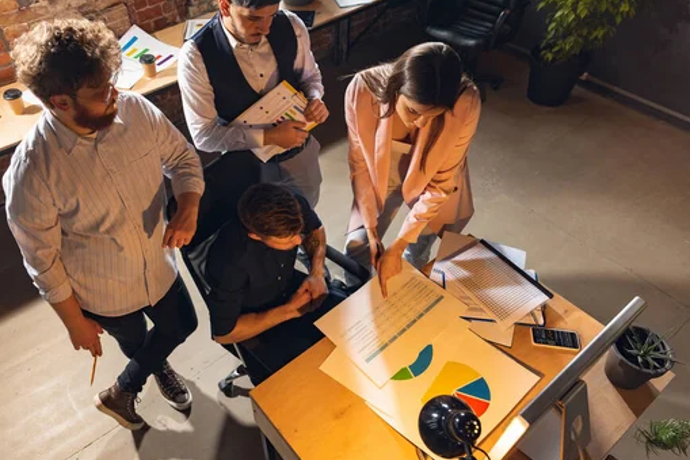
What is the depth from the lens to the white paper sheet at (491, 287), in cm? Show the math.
Edge pixels: (451, 239), (536, 308)
Actual size across the line of sight ≈ 36.1 cm
Apparent size = √((536 − 451)² + (308 − 239)²) = 109 px
Focal length ≈ 530 px
Distance = focal length × actual size ÷ apparent size = 530 × 36.1 ÷ 109 = 175.5 cm
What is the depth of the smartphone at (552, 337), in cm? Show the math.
Edge pixels: (531, 335), (580, 341)
Actual size across the line of sight ≈ 14.8 cm
Apparent size = √((580 − 531)² + (341 − 335)²) = 49 px
Distance = focal length × actual size ÷ apparent size = 530 × 14.8 ÷ 49 = 160.1 cm
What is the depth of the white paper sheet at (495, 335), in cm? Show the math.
Edge pixels: (468, 326), (514, 332)
Actual size across the line of sight ≈ 14.0 cm
Apparent size = √((514 − 468)² + (332 − 326)²) = 46 px
Distance = focal length × actual size ÷ apparent size = 530 × 14.0 ÷ 46 = 161.3 cm
